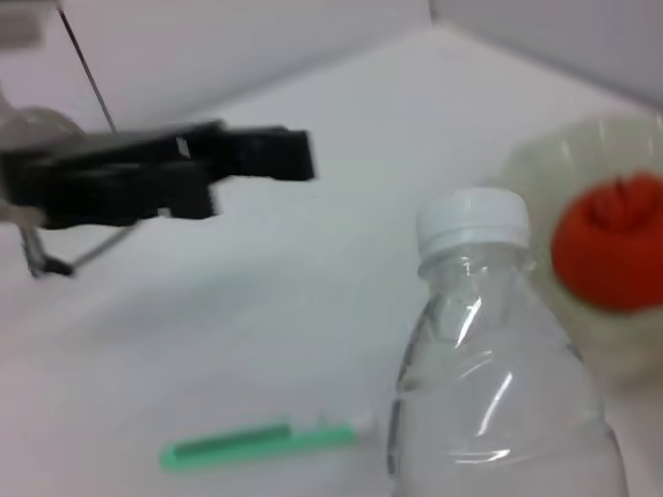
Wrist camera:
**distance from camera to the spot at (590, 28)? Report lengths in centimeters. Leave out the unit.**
64.0

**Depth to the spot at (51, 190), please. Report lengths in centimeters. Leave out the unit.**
32.1

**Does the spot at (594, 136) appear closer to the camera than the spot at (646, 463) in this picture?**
No

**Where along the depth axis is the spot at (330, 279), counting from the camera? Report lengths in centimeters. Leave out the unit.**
51.8

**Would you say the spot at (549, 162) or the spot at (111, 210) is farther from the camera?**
spot at (549, 162)

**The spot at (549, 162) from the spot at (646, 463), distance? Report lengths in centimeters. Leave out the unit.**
22.2

